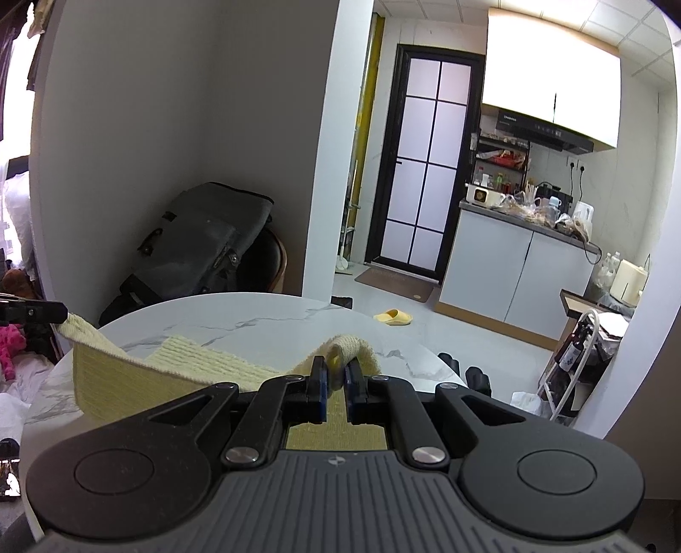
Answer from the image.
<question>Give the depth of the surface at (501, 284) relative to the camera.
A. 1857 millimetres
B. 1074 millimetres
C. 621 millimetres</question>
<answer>A. 1857 millimetres</answer>
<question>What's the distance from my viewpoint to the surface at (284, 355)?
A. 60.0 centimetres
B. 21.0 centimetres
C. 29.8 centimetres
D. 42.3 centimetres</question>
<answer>D. 42.3 centimetres</answer>
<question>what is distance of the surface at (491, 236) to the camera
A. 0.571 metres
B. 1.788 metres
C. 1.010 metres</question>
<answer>B. 1.788 metres</answer>
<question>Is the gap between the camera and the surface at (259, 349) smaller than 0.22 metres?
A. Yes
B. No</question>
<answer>B. No</answer>
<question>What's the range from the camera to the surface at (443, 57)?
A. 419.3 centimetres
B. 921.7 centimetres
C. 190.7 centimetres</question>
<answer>C. 190.7 centimetres</answer>
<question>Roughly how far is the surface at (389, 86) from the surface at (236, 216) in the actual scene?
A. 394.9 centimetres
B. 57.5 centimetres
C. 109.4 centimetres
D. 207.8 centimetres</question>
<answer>D. 207.8 centimetres</answer>
